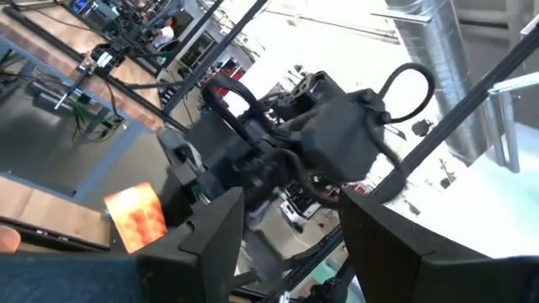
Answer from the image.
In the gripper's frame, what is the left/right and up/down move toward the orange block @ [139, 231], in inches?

4.8 to the left, then 3.4 down

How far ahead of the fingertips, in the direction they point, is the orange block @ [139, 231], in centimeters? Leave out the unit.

9.8

